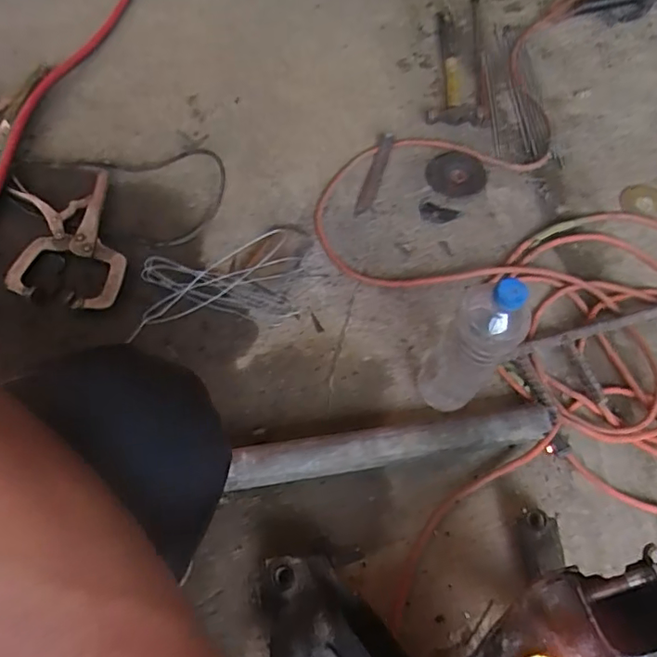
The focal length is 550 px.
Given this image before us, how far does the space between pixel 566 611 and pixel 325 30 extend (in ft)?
3.319

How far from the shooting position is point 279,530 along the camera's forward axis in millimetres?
673

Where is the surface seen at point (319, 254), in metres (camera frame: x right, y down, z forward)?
(-0.013, -0.111, 0.822)

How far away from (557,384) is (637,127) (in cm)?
50.3

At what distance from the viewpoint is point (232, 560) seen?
64.7 cm

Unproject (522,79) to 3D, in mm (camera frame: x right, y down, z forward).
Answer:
(356, -457, 1003)

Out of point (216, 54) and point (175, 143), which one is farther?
point (216, 54)

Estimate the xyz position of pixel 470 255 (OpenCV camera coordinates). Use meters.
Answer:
(0.220, -0.113, 0.852)

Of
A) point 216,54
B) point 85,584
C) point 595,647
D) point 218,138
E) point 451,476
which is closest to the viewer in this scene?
point 85,584

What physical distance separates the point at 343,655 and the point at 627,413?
496mm

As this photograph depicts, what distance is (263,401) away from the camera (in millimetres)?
726

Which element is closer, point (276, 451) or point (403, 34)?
point (276, 451)

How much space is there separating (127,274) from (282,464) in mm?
364

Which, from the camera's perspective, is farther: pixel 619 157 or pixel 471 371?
pixel 619 157

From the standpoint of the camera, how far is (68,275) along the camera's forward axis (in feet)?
2.530

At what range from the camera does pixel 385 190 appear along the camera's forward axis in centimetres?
89.6

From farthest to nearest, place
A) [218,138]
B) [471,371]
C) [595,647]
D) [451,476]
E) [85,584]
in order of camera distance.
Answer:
[218,138] → [451,476] → [471,371] → [595,647] → [85,584]

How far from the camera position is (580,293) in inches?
31.81

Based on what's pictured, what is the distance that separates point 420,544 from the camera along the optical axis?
66.5 cm

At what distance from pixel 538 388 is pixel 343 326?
0.280 meters

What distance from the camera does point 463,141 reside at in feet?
3.076

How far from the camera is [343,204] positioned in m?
0.874

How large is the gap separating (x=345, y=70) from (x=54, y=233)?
59.2 cm
